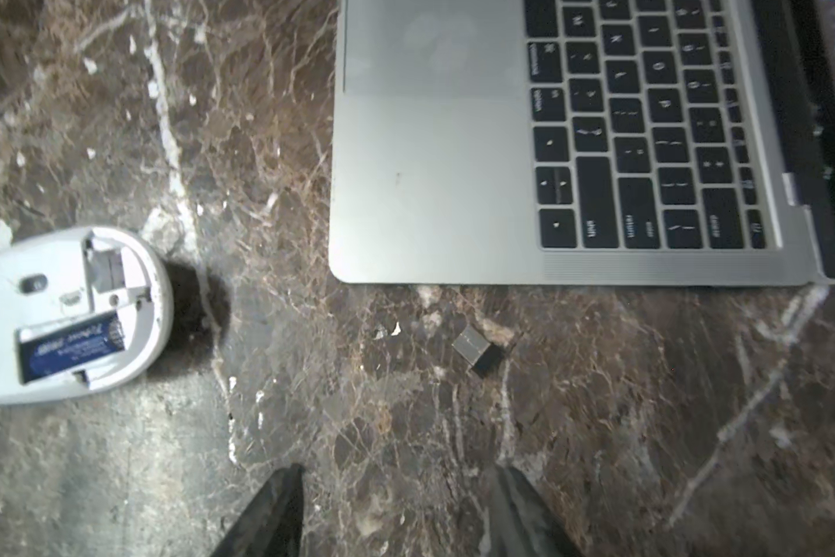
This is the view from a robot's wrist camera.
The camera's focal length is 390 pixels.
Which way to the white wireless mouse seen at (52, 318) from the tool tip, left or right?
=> left
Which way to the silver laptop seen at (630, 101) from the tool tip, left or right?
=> right
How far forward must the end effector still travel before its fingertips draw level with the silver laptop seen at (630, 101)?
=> 13.8 cm
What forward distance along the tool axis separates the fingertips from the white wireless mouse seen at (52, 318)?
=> 5.8 cm
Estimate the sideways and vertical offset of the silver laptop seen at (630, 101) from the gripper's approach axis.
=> right 11.4 cm, up 6.7 cm
